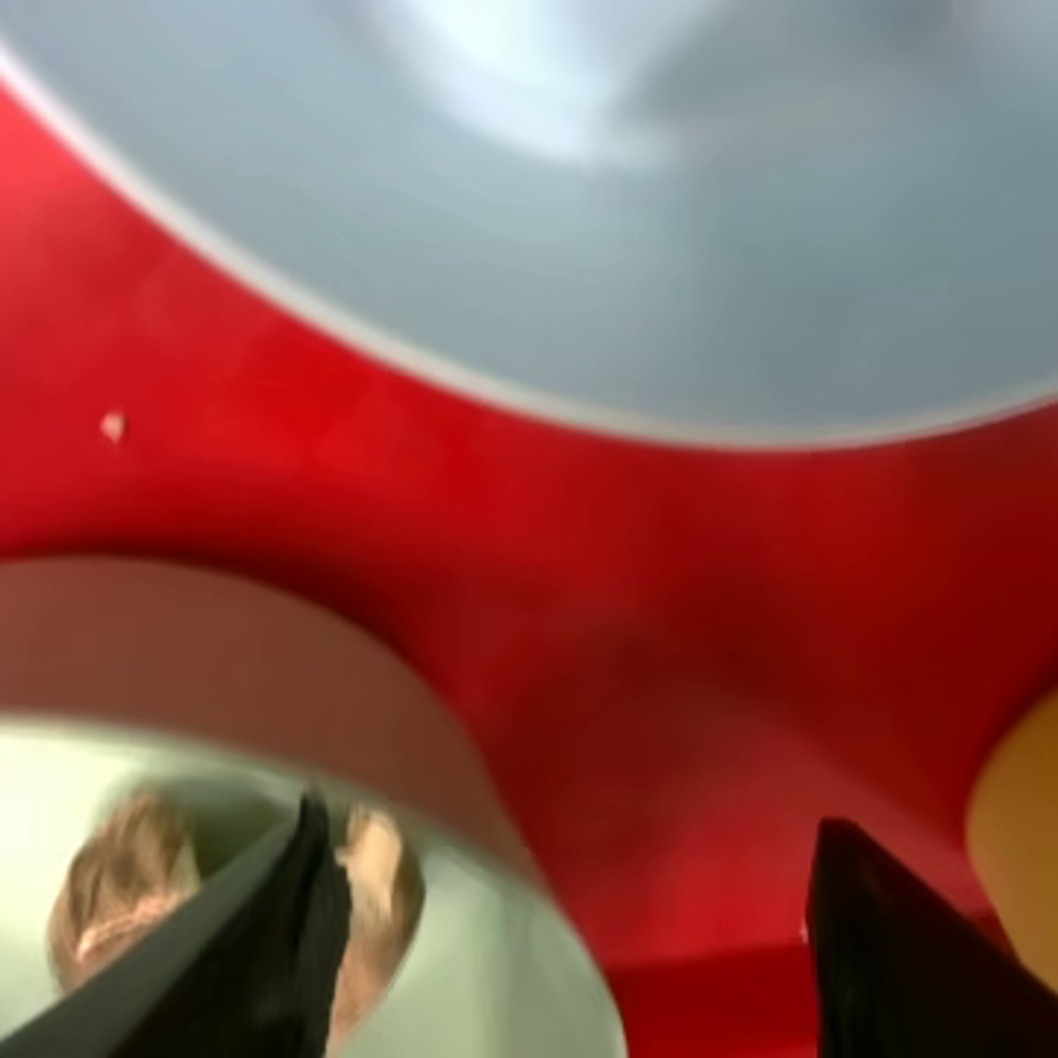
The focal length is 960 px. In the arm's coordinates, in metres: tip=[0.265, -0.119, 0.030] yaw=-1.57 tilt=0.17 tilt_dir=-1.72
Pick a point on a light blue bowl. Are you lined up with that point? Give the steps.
Light blue bowl: at (703, 221)
Spot straight below the gripper: (519, 638)
Gap right in the picture ≈ 0.019 m
Gap up in the picture ≈ 0.057 m
Picture right, in the arm's axes = (cos(yaw), sin(yaw)) = (cos(-1.57), sin(-1.57)) = (0.001, -1.000)
Picture up, in the arm's axes = (-sin(yaw), cos(yaw)) = (1.000, 0.001)
Move = gap right × picture right + gap up × picture up = 0.019 × (0.001, -1.000) + 0.057 × (1.000, 0.001) = (0.057, -0.019) m
Target = tip + move = (0.265, -0.119) + (0.057, -0.019) = (0.322, -0.138) m
Length of the move = √(0.057² + (-0.019)²) = 0.060 m
Lined up (within 0.02 m)? 0.060 ≥ 0.02, so no
